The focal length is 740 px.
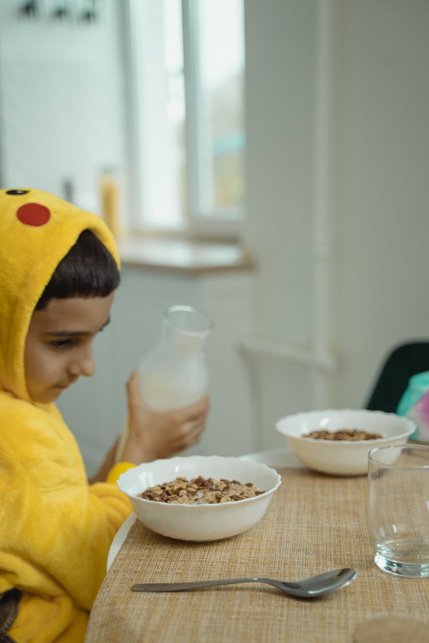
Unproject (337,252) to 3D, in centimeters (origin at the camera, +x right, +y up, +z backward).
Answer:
(35, 20, -211)

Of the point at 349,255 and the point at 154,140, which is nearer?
the point at 349,255

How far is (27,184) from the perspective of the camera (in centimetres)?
315

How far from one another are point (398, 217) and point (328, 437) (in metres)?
1.06

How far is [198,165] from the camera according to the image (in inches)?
116

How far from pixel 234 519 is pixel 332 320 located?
1.44 meters

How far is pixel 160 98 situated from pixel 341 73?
132 centimetres

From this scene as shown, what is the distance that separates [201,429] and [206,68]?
78.3 inches

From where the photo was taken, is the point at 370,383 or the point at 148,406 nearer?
the point at 148,406

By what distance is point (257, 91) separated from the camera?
7.64 feet

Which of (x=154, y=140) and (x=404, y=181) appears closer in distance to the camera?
(x=404, y=181)

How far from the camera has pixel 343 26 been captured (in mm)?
1986

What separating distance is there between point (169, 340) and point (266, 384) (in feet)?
4.56

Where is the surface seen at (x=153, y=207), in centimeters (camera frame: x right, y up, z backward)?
(-28, 51, -332)

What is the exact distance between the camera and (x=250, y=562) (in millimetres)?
747

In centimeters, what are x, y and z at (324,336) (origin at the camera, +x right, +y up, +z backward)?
(32, -5, -217)

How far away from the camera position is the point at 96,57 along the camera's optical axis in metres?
3.20

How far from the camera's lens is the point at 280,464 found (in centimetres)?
106

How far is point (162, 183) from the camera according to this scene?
3.27 meters

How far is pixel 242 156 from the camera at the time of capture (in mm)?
2777

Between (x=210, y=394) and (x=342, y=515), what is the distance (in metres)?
1.52

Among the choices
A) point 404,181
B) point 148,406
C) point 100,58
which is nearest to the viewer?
point 148,406

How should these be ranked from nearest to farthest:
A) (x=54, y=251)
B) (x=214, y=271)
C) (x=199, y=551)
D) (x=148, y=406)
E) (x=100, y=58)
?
(x=199, y=551), (x=54, y=251), (x=148, y=406), (x=214, y=271), (x=100, y=58)
